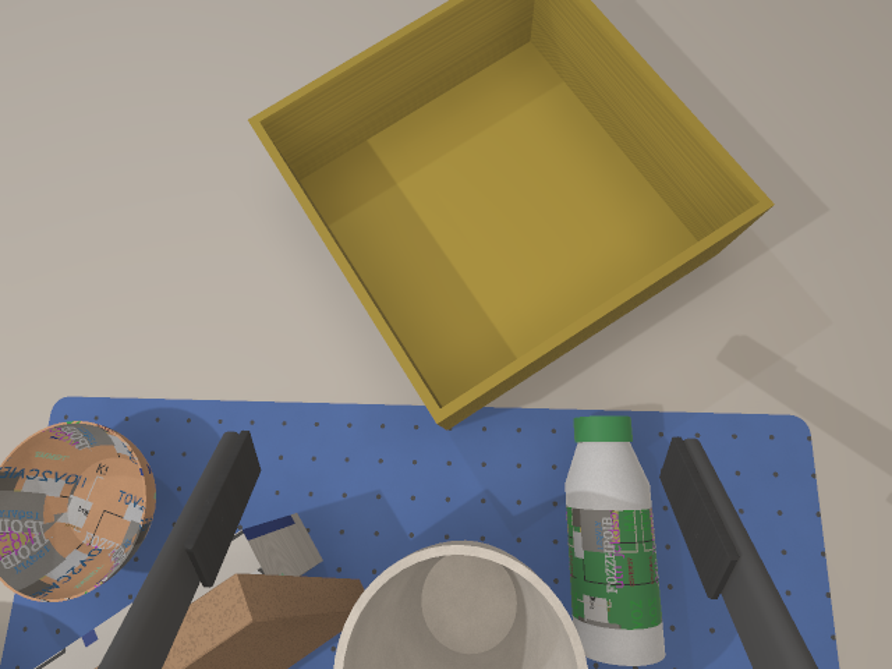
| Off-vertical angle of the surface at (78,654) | 90 degrees |
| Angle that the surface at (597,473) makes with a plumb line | 58 degrees |
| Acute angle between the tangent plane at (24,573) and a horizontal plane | 70 degrees |
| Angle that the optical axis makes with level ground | 76 degrees |
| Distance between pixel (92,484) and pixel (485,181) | 0.30 metres |
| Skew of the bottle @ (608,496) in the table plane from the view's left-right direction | 90 degrees |
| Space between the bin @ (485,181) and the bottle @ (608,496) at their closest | 0.03 metres |
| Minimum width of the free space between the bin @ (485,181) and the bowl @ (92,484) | 0.14 metres |
